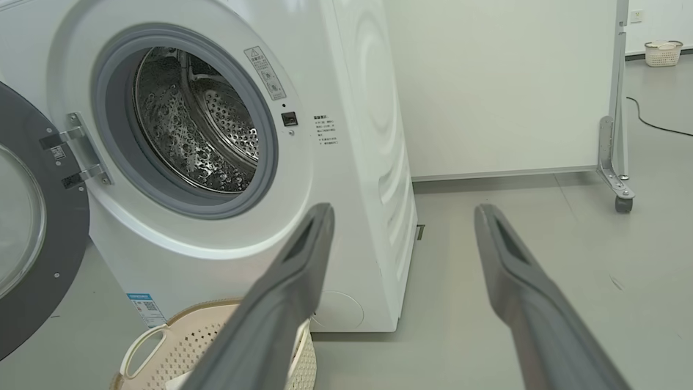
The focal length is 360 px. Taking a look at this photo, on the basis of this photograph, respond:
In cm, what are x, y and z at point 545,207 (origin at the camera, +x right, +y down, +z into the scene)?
(61.2, 3.8, 105.6)

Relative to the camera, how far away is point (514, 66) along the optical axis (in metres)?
1.009

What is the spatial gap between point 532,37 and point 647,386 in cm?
88.4

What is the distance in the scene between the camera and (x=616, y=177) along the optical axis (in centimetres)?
100.3

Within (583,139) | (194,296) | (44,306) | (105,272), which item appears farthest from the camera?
(105,272)

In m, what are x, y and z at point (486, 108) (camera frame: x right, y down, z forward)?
(0.427, -0.269, 1.080)

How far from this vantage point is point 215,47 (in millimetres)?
565

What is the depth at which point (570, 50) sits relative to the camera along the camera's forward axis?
0.951 metres

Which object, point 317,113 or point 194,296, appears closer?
point 317,113

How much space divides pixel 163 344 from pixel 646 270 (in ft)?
3.369

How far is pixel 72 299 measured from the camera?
1173 millimetres

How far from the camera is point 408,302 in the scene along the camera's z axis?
0.830 metres

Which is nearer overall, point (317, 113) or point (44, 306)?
point (317, 113)

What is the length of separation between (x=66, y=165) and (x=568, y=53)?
1191 millimetres

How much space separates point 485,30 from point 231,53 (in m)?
0.751

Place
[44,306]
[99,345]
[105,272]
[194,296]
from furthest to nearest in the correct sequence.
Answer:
[105,272], [99,345], [194,296], [44,306]

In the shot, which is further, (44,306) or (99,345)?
(99,345)

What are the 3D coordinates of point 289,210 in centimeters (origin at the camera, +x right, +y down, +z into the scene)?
(-10.2, 2.8, 65.6)

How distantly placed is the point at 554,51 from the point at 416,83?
400 mm

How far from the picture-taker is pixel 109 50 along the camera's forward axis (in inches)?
23.97

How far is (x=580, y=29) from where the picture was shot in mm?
924

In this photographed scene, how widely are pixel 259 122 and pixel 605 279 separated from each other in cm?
79.6

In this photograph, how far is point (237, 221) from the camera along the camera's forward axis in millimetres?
699
